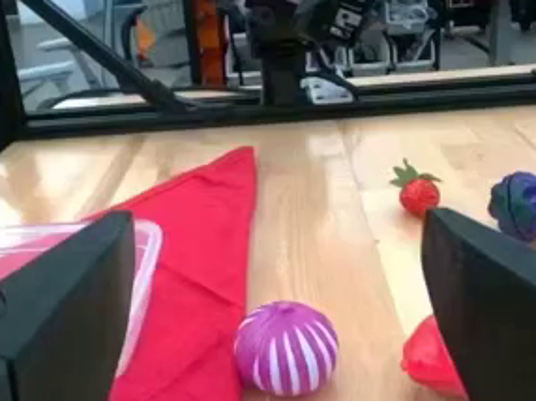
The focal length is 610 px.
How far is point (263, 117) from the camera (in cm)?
75.9
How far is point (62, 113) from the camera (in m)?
0.833
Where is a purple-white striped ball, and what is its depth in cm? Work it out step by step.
Pixel: (287, 343)
Edges: (235, 349), (338, 349)
Span in pixels = 338 - 235 = 103 px
Physical span ≈ 5.4 cm
Depth = focal length × physical span / span in pixels = 610 × 5.4 / 103 = 32.0 cm
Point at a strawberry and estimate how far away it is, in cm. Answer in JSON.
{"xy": [416, 184], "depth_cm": 49.2}
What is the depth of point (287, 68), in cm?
74.0
